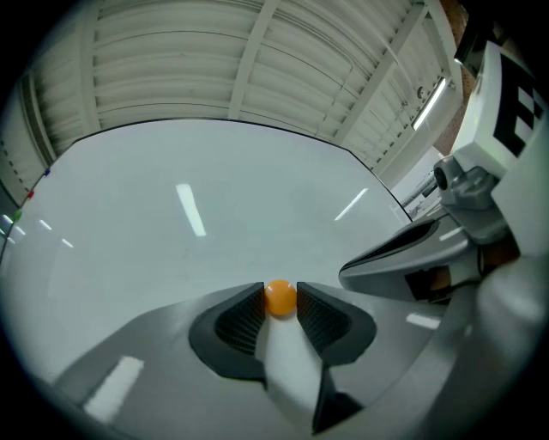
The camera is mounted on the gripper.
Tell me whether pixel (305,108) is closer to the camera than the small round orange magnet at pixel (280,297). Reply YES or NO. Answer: NO
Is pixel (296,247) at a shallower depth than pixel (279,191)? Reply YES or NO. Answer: YES
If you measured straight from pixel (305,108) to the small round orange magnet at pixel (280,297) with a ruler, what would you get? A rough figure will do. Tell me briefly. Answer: My estimate is 186 cm.
